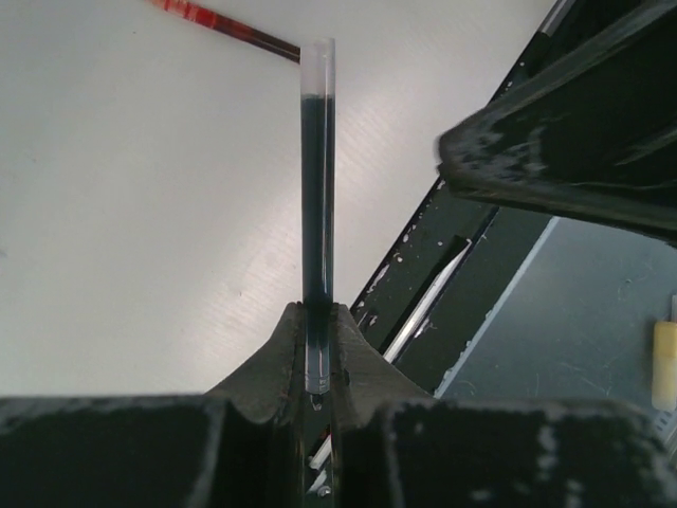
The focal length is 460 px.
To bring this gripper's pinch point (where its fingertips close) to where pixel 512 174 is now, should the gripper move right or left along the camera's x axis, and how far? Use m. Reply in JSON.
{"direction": "right", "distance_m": 0.046}

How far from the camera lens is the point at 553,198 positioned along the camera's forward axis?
0.102m

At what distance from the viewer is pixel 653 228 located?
0.098 m

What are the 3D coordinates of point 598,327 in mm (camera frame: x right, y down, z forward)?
(272, 77, 482)

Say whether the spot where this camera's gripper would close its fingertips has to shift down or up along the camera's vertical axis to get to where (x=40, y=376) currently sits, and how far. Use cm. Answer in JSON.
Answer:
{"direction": "down", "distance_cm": 5.9}

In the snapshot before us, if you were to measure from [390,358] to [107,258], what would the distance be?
0.233 metres

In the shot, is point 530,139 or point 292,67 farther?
point 292,67

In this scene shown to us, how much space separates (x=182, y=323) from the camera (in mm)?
310

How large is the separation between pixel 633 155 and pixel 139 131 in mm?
257

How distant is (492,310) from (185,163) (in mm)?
293

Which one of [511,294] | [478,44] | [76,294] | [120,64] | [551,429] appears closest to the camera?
[551,429]

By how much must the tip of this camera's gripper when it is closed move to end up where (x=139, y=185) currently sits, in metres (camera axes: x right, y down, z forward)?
(-0.117, -0.061, 0.128)

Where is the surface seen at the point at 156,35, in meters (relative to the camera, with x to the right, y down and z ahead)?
(-0.106, -0.127, 0.260)

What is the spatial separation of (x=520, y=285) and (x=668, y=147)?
35.1 centimetres

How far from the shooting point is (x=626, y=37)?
0.306 feet

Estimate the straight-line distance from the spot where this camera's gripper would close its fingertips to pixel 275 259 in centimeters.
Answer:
18.2

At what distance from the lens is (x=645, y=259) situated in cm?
48.5

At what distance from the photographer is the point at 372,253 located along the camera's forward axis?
357mm

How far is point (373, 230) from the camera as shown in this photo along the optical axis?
35.2cm

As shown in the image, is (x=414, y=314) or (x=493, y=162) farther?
(x=414, y=314)

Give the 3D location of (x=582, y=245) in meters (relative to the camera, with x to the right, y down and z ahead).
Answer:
(0.235, -0.009, 0.444)

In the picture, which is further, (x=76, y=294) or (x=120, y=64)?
(x=76, y=294)

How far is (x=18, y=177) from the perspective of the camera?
250 millimetres

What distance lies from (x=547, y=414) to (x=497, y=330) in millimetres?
422

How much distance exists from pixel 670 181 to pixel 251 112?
247mm

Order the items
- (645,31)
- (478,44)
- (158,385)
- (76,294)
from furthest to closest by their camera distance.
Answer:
1. (478,44)
2. (158,385)
3. (76,294)
4. (645,31)

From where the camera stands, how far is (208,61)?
275 millimetres
